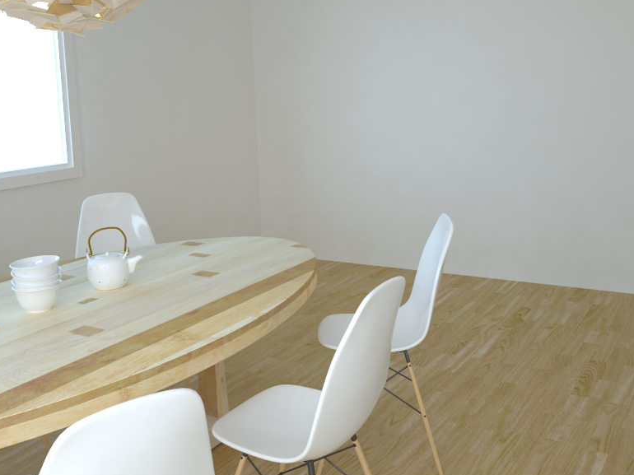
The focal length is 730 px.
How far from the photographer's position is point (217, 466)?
280 cm

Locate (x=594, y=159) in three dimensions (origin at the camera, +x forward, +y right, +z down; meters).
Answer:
(4.65, 1.76, -0.50)

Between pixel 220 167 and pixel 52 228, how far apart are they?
1.62 meters

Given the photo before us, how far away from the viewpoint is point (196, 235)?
5.38m

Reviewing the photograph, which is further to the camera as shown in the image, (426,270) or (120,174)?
(120,174)

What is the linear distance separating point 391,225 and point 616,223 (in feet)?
5.11

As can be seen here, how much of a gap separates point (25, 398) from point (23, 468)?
1346mm

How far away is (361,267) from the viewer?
557 centimetres

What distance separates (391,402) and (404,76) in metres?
2.68

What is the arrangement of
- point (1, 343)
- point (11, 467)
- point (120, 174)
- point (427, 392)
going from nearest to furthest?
point (1, 343) < point (11, 467) < point (427, 392) < point (120, 174)

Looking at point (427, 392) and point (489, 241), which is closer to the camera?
point (427, 392)

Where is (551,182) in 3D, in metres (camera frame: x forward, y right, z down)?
(4.82, 1.54, -0.36)

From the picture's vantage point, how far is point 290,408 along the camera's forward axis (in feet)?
7.22

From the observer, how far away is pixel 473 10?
4.83 meters

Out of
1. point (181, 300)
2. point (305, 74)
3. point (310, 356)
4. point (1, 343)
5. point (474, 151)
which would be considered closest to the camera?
point (1, 343)

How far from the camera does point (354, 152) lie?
18.1ft

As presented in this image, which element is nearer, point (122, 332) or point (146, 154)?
point (122, 332)

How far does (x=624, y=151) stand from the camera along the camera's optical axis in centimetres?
456

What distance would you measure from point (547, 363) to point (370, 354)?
207 cm

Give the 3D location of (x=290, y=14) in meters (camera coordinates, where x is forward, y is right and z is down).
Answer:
(5.55, -0.21, -1.74)

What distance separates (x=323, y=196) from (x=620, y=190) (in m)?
2.16

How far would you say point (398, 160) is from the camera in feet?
17.5

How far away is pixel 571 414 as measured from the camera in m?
3.13
